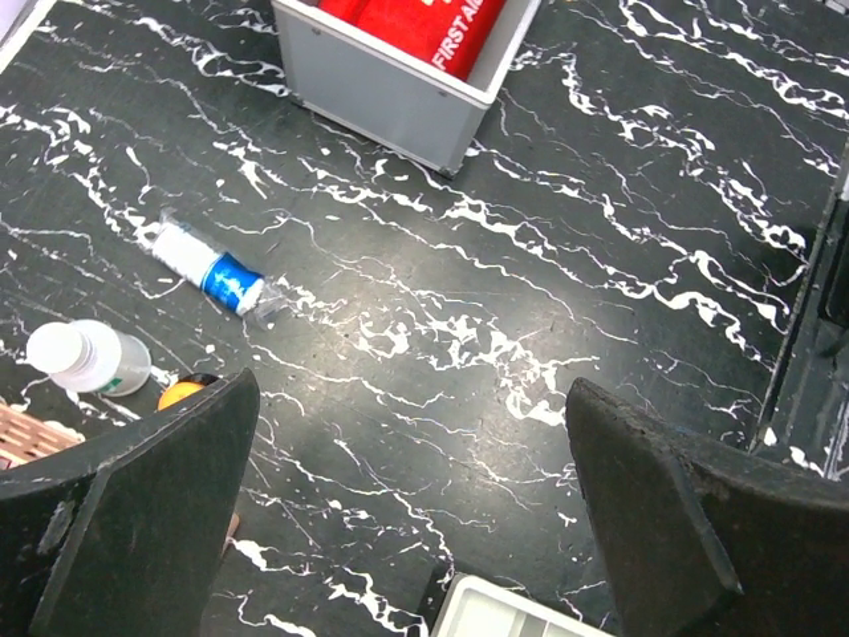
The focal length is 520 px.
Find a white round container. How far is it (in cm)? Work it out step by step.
Location: (86, 357)
Edges: (84, 391), (93, 320)
Apparent span = √((93 - 84)² + (391 - 320)²) = 72 px
Real span ≈ 4.5 cm
Distance = focal length · real span / apparent span = 520 · 4.5 / 72 = 32.5 cm
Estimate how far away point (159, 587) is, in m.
0.094
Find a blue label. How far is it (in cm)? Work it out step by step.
Location: (228, 279)
Edges: (217, 299), (241, 264)
Apparent span = √((241 - 217)² + (299 - 264)²) = 42 px
Real span ≈ 3.2 cm
Distance = focal length · real span / apparent span = 520 · 3.2 / 42 = 39.6 cm
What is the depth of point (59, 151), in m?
0.411
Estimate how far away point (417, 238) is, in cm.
44.0
